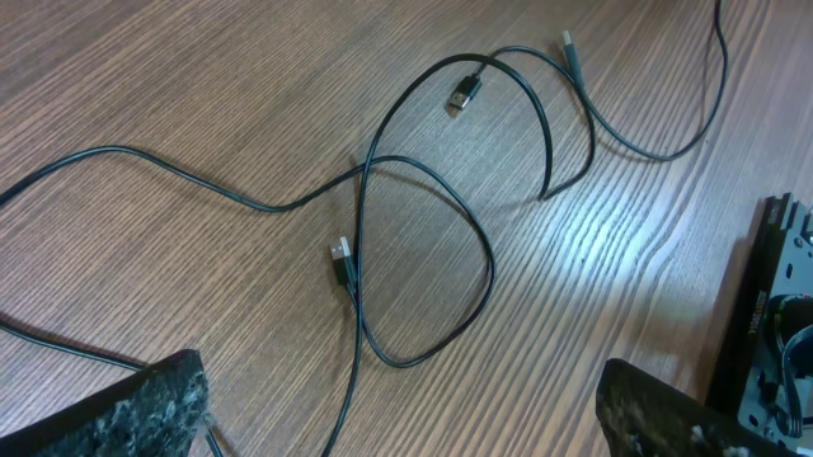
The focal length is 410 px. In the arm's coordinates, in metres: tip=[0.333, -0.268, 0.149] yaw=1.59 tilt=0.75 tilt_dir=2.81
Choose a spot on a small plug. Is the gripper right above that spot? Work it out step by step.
Small plug: at (466, 89)
Where the gripper would land: (321, 345)
Error right in the image: about 0.098 m
Error up in the image: about 0.188 m
Image right, in the arm's axes = (cos(yaw), sin(yaw)) = (cos(1.59), sin(1.59)) = (-0.019, 1.000)
Image up, in the arm's axes = (-sin(yaw), cos(yaw)) = (-1.000, -0.019)
Move = error right * image right + error up * image up = 0.098 * (-0.019, 1.000) + 0.188 * (-1.000, -0.019) = (-0.190, 0.094) m
New position = tip + move = (0.333, -0.268) + (-0.190, 0.094) = (0.143, -0.174) m
Distance to move = sqrt((-0.190)^2 + 0.094^2) = 0.212 m
Lined up (within 0.02 m)? 0.212 >= 0.02, so no
